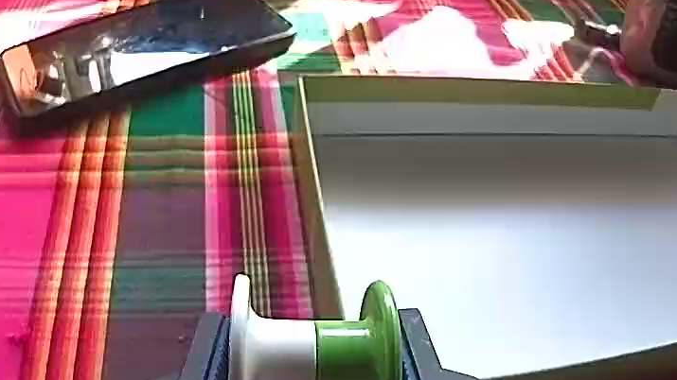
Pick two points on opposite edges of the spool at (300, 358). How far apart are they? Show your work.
True size ≈ 3.0 cm
Opposite edges: (229, 358), (400, 360)
Size in pixels = √((400 - 229)² + (360 - 358)²) = 171 px
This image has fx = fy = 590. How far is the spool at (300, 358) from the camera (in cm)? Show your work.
Depth = focal length · true size / size in pixels = 590 · 3.0 / 171 = 10.4 cm
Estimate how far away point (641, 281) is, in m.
0.232
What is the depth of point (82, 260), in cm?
21.8
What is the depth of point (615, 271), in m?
0.235
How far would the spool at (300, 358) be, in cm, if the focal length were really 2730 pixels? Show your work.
Depth = focal length · true size / size in pixels = 2730 · 3.0 / 171 = 47.9 cm
